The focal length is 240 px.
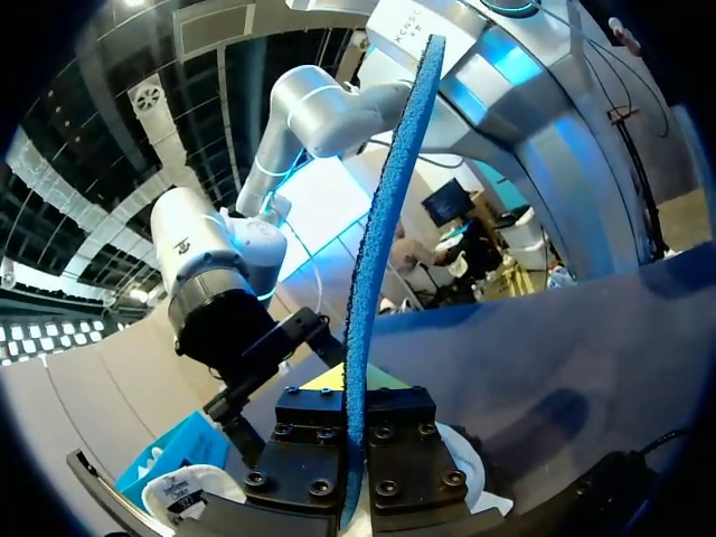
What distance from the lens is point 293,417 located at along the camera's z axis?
0.212 feet

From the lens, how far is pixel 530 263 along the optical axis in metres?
1.577

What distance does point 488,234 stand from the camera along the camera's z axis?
218.3 centimetres

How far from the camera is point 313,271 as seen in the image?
219.2 cm

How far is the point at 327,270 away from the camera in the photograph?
2.187m

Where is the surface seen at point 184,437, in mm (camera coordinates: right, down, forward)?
(-381, 363, 320)

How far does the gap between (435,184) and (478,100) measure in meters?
2.727

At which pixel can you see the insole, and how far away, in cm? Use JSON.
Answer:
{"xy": [369, 280], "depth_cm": 6.1}

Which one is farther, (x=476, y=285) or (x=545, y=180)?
(x=476, y=285)

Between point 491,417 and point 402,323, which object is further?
point 402,323

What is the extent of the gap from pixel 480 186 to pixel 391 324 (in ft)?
8.579

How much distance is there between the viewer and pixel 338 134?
33.2 centimetres

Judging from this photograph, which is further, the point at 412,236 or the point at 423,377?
the point at 412,236

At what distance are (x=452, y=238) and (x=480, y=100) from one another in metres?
2.000

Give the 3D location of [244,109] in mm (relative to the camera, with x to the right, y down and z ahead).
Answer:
(-2387, -3522, 3729)

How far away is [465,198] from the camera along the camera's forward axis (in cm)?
209.6

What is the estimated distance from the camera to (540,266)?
148.2 centimetres

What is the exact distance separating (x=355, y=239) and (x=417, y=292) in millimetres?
753
